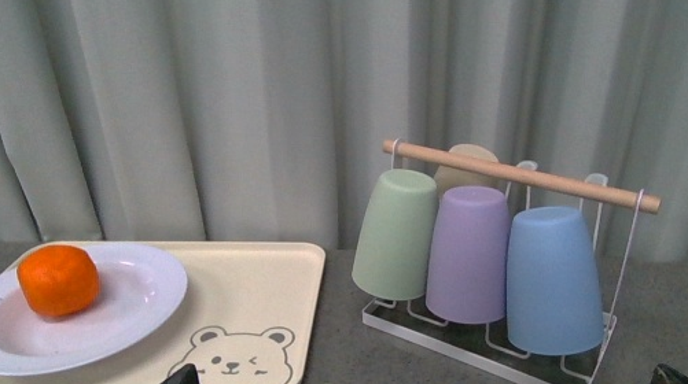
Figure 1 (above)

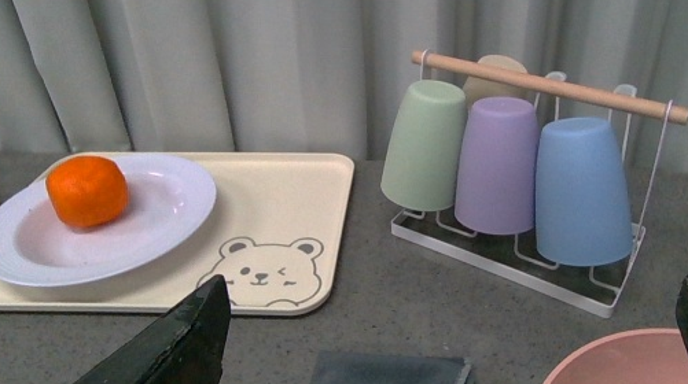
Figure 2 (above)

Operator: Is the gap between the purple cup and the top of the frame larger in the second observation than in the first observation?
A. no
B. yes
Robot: A
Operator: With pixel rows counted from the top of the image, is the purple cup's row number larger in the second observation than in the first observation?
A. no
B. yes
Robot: A
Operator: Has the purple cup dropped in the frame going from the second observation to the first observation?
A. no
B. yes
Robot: B
